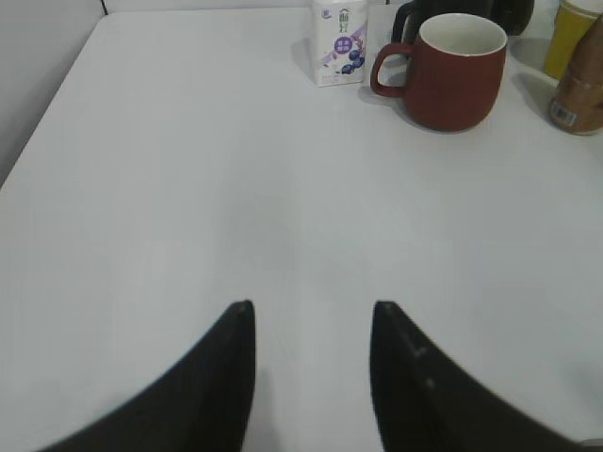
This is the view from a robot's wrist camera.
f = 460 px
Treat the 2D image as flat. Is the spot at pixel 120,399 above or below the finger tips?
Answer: The spot at pixel 120,399 appears below the finger tips in the 2D image.
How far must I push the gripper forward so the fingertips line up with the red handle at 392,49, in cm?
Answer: Something like 36.9 cm.
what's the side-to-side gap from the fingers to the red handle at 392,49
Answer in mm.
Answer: It's 81 mm to the right.
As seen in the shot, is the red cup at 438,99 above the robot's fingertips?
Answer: Yes.
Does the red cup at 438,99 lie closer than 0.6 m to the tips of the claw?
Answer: Yes
